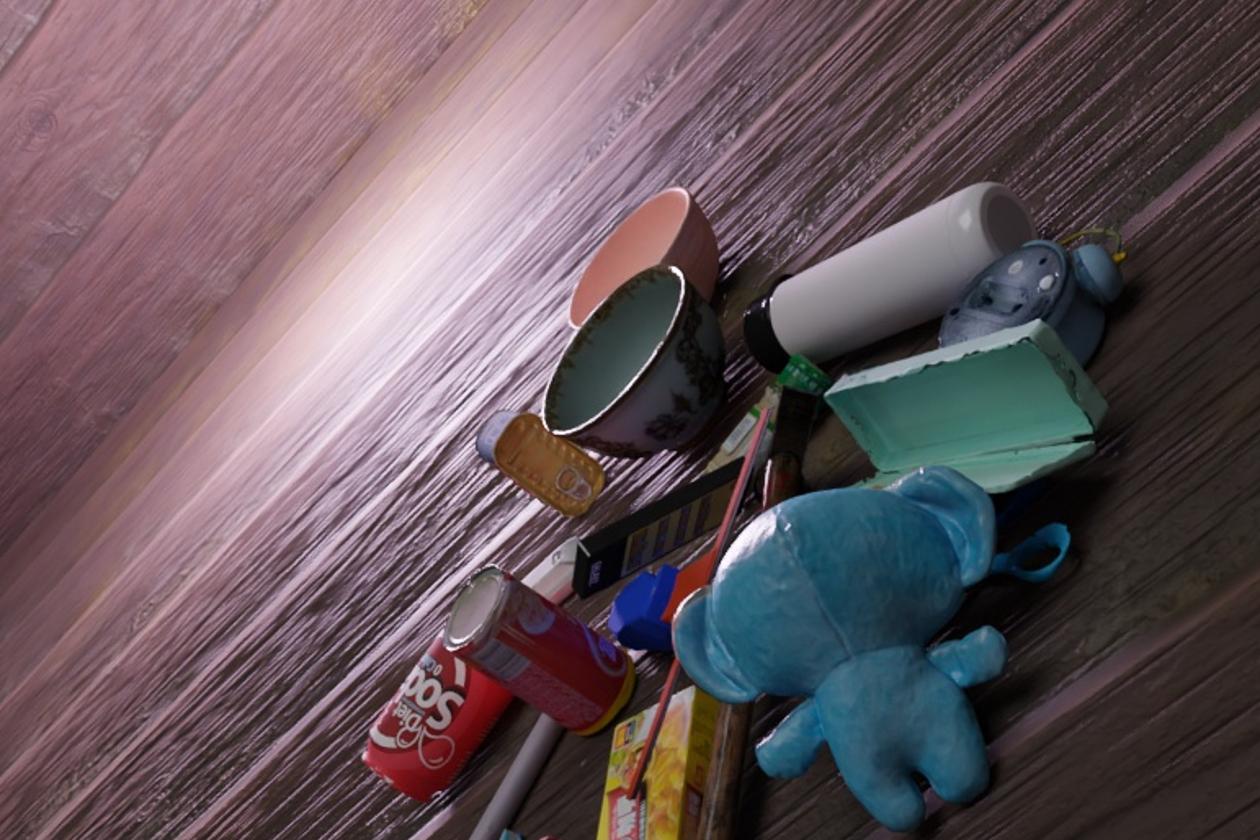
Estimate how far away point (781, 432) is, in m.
1.020
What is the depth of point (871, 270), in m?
0.990
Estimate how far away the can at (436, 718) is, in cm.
113.8
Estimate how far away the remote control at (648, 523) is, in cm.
98.2
